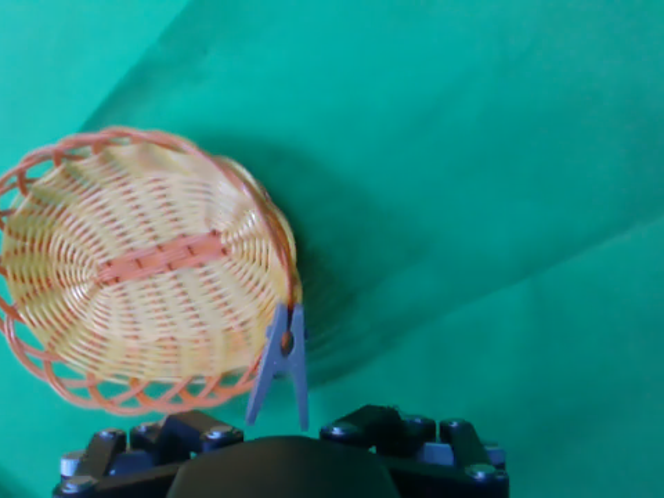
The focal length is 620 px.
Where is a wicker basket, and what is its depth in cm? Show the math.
Position in the image: (139, 274)
Opposite edges: (116, 129), (156, 411)
Size in pixels = √((156 − 116)² + (411 − 129)²) = 285 px
True size ≈ 15.1 cm
Depth = focal length × true size / size in pixels = 620 × 15.1 / 285 = 32.8 cm
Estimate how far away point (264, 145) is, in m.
0.301
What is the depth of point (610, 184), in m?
0.239
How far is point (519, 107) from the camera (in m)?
0.244
